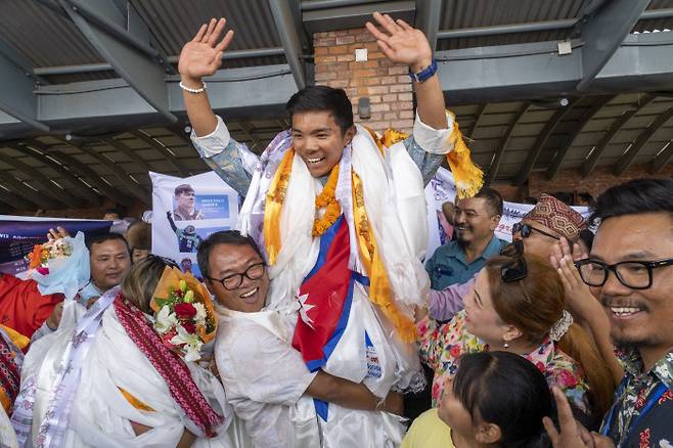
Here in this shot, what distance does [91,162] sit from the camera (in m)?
9.16

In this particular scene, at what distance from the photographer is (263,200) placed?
2164 mm

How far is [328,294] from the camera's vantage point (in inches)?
78.0

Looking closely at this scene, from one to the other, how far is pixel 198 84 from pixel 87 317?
3.60 ft

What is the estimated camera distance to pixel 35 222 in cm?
418

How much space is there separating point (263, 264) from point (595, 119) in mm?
7464

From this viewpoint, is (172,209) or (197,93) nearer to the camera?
(197,93)

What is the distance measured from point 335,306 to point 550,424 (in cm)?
83

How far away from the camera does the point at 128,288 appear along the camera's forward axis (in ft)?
7.18

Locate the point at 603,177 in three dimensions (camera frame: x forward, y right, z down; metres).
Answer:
(10.23, 5.14, -0.89)

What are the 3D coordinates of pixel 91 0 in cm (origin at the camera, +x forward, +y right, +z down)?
(383, -176, -161)

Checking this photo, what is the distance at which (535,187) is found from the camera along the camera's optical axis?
10320 millimetres

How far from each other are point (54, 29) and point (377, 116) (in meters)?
2.73

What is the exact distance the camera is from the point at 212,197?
425 centimetres

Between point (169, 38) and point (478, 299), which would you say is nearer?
point (478, 299)

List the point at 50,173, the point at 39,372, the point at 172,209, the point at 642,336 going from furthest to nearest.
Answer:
1. the point at 50,173
2. the point at 172,209
3. the point at 39,372
4. the point at 642,336

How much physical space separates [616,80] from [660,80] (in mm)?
359

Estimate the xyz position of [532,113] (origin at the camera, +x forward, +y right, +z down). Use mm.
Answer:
(7555, 2779, -1574)

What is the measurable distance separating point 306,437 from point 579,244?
4.46ft

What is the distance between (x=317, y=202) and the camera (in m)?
2.14

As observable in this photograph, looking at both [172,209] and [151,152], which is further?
[151,152]

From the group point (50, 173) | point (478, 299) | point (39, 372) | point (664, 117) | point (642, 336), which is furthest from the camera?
point (50, 173)

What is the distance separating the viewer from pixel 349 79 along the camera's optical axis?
4.47 m
